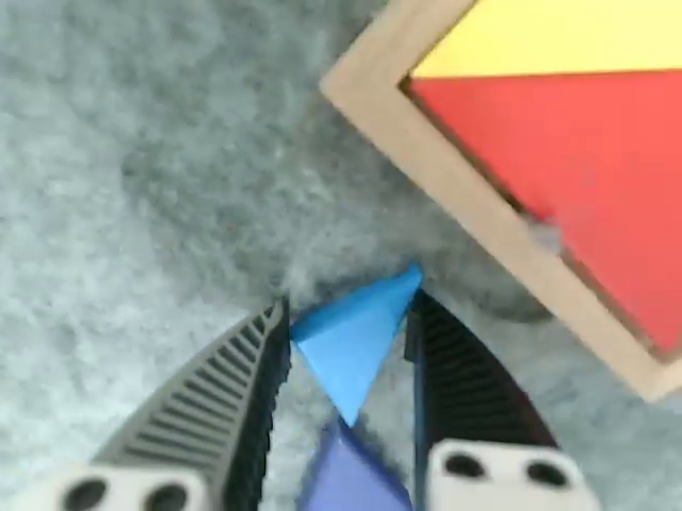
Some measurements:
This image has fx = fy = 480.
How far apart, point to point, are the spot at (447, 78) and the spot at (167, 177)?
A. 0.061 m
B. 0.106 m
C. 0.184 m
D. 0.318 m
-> A
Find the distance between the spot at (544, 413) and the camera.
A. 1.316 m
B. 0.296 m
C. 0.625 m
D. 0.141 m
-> D
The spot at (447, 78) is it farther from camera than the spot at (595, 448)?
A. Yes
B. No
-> B
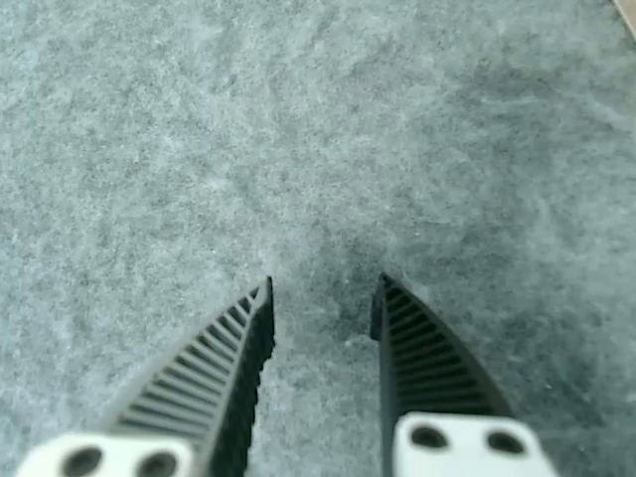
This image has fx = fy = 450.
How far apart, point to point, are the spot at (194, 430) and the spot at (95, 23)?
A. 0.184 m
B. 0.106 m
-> A
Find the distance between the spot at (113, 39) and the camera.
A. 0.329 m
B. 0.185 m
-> B
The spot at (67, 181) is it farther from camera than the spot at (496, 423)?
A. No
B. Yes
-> B
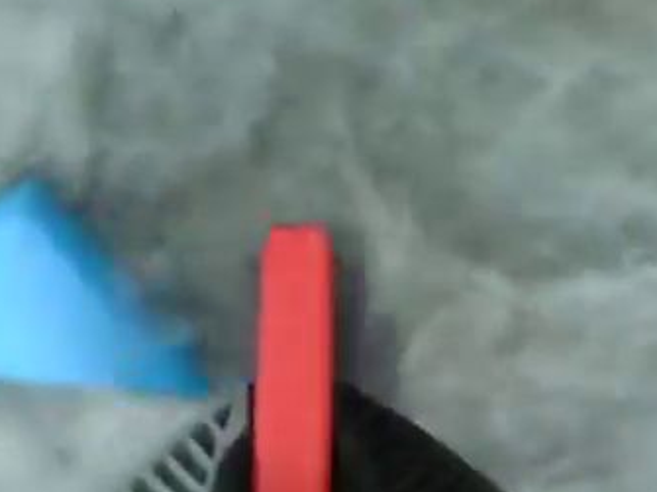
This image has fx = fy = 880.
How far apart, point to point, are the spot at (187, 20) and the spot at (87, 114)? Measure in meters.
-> 0.017 m
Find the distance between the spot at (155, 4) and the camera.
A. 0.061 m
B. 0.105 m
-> B
